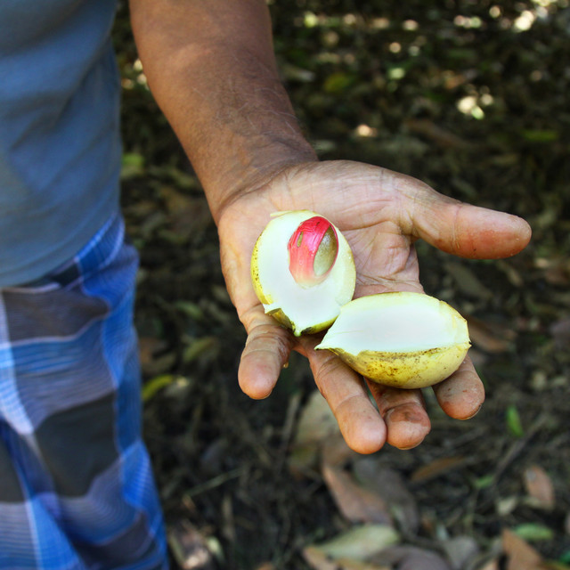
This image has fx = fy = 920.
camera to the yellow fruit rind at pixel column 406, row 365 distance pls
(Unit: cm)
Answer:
39.1 cm
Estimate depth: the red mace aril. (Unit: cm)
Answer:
42.3 cm
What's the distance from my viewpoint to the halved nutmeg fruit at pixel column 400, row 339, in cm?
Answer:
40.4 cm
